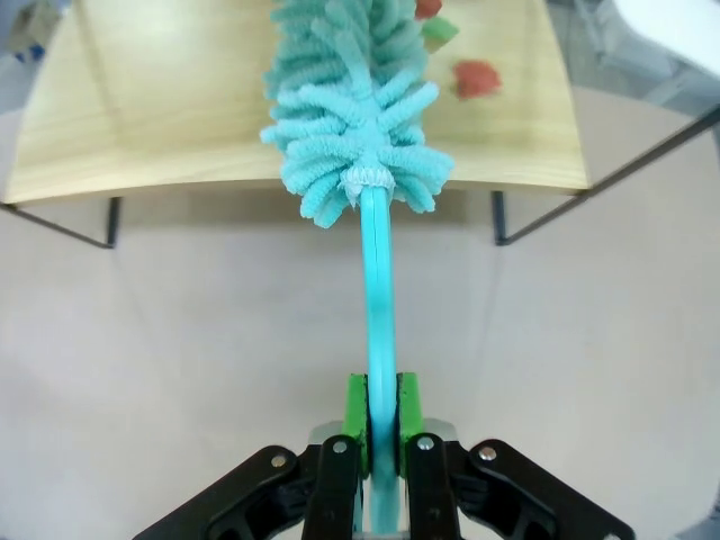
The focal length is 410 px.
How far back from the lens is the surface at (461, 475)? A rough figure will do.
Looks like 0.09 m.
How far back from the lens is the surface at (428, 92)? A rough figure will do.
Looks like 0.13 m.
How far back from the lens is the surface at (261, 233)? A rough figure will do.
Looks like 0.37 m.
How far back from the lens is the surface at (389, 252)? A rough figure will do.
Looks like 0.13 m.
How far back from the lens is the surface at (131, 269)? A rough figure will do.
Looks like 0.36 m.
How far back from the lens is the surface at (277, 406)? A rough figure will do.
Looks like 0.36 m.
